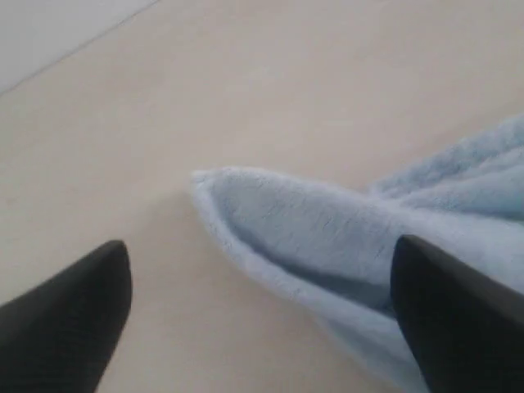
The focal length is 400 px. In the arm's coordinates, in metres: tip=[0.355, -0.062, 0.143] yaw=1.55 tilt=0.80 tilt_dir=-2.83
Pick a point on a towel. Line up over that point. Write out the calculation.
Towel: pixel (315, 241)
Going straight down, the gripper lands at: (342, 317)
Error right in the image ≈ -0.006 m
Error up in the image ≈ 0.039 m
Image right, in the arm's axes = (cos(yaw), sin(yaw)) = (cos(1.55), sin(1.55)) = (0.021, 1.000)
Image up, in the arm's axes = (-sin(yaw), cos(yaw)) = (-1.000, 0.021)
Move = error right · image right + error up · image up = -0.006 · (0.021, 1.000) + 0.039 · (-1.000, 0.021) = (-0.039, -0.005) m
Goal = tip + move = (0.355, -0.062) + (-0.039, -0.005) = (0.316, -0.067) m
Length of the move = √((-0.039)² + (-0.005)²) = 0.039 m
Already lined up (within 0.02 m)? 0.039 ≥ 0.02, so no
